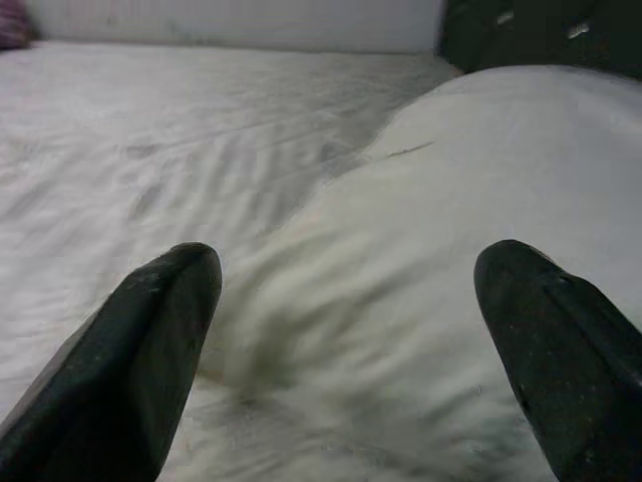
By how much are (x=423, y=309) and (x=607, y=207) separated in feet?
0.37

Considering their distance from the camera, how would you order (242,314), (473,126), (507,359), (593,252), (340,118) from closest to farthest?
(507,359) → (593,252) → (242,314) → (473,126) → (340,118)

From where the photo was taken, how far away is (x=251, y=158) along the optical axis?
0.62m

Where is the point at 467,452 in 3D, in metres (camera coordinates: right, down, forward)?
(0.070, 0.102, 0.196)

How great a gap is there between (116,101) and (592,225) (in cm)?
87.1

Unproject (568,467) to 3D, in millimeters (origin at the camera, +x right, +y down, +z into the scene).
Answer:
(41, 38, 68)

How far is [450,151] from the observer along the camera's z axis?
0.28 m

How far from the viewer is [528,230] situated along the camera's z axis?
21.0cm

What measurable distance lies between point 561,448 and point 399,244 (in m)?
0.16

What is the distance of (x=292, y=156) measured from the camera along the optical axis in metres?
0.63

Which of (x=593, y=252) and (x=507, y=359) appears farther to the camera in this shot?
(x=593, y=252)

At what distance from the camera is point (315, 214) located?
263 mm

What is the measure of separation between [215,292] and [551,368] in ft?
0.24

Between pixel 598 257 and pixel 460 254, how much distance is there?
0.06 m

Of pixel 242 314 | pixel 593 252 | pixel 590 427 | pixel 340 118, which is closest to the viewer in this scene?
pixel 590 427

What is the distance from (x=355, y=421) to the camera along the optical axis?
0.772 feet

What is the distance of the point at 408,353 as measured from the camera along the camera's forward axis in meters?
0.20

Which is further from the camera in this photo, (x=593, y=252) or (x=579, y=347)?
(x=593, y=252)

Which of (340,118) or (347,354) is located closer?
(347,354)

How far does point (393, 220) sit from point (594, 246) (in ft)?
0.33

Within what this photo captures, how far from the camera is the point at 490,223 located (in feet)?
0.71

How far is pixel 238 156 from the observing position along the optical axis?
0.62 meters

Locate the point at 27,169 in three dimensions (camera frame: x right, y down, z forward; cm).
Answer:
(-40.3, -9.7, 55.6)
